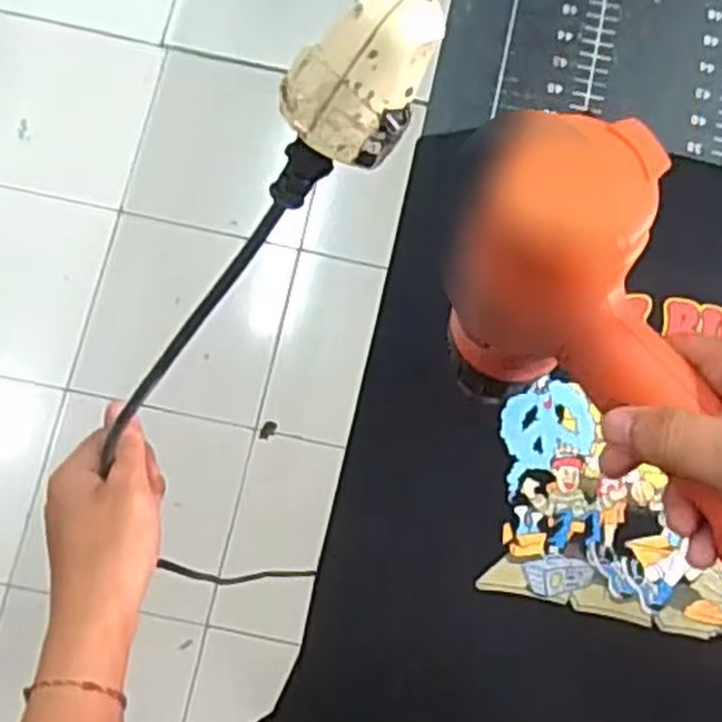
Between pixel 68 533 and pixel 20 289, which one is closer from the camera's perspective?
pixel 68 533

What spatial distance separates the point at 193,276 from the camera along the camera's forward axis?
149.8 cm

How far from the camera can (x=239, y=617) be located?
4.557 ft

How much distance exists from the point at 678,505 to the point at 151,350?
1.279m

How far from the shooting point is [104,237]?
1.506 m

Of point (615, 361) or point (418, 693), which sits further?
point (418, 693)

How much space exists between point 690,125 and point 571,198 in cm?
28.5

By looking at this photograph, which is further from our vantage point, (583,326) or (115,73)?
(115,73)

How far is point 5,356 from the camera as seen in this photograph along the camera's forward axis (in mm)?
1499

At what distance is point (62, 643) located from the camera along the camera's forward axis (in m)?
0.435

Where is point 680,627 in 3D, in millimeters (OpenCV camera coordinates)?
(193, 161, 505)

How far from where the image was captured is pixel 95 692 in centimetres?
42.5

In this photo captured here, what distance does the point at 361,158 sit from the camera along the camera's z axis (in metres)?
0.325

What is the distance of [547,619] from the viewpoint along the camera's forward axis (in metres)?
0.507

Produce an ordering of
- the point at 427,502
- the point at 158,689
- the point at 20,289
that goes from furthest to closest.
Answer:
the point at 20,289
the point at 158,689
the point at 427,502

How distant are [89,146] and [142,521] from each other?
1202 millimetres

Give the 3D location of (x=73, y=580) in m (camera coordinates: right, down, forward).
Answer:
(-0.147, 0.113, 0.457)

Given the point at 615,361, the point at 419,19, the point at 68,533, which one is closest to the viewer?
the point at 419,19

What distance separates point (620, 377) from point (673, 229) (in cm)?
26.1

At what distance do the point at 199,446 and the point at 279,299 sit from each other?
0.905 feet

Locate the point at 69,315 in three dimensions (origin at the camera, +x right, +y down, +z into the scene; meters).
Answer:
(-0.494, -0.078, 1.507)

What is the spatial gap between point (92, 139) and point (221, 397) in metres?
0.513

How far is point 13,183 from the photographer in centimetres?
151.4
